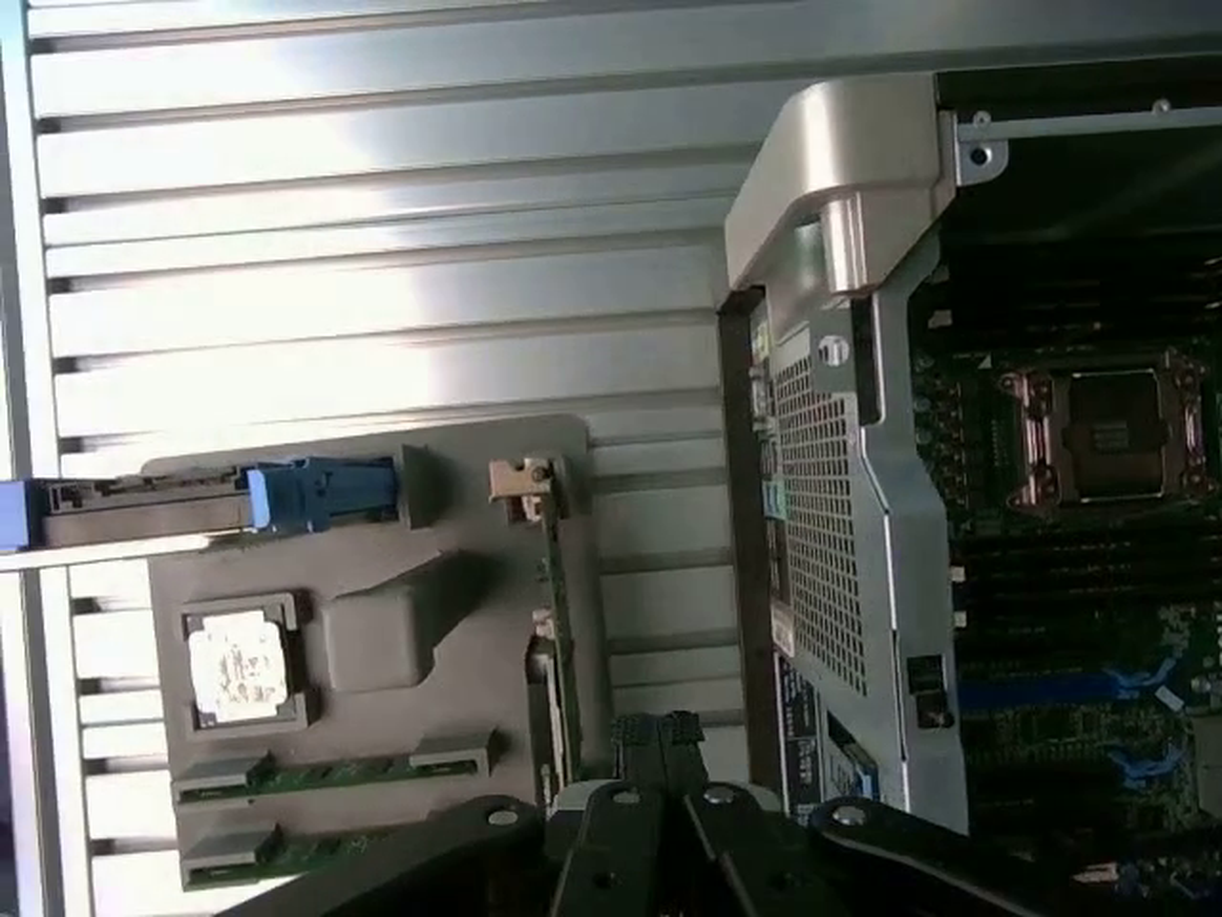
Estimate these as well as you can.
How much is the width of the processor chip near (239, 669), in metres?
I'd estimate 0.045 metres.
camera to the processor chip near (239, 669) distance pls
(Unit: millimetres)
About 346 millimetres.
